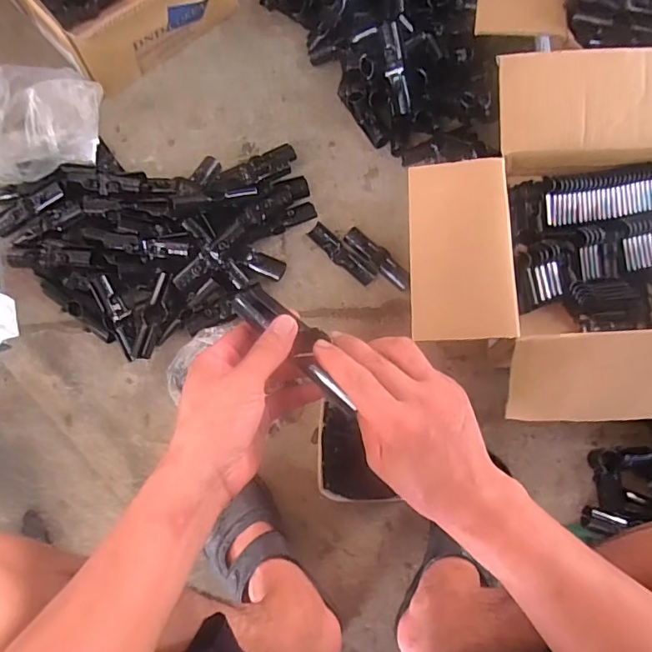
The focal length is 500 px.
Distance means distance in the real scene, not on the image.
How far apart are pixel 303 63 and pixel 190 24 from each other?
209 mm

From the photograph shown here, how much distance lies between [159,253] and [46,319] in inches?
8.55

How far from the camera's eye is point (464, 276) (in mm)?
677

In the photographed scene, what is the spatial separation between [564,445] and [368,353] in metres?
0.517

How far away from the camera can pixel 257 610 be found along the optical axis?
53.9cm

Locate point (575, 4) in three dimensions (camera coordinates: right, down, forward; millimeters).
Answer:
(389, -501, 782)

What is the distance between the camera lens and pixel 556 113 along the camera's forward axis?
2.389 feet

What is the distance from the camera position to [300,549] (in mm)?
713

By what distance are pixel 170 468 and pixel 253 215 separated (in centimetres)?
53.8

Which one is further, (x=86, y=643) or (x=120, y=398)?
(x=120, y=398)

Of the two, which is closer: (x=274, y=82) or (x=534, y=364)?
(x=534, y=364)

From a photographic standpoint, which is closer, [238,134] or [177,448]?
[177,448]

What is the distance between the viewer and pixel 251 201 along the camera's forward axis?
31.39 inches

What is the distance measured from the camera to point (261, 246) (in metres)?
0.820

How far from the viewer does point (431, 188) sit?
2.369ft

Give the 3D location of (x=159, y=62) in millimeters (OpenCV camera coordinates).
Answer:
(-305, -485, 921)

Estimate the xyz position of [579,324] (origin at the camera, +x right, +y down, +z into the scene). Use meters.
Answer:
(0.347, -0.002, 0.685)

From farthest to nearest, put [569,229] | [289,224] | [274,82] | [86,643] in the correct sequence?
[274,82] → [289,224] → [569,229] → [86,643]

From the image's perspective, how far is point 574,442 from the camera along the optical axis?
743 mm

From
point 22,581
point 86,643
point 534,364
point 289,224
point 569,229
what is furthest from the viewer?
point 289,224

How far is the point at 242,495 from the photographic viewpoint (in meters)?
0.692

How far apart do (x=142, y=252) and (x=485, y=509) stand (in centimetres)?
61.1

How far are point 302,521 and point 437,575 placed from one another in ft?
0.656
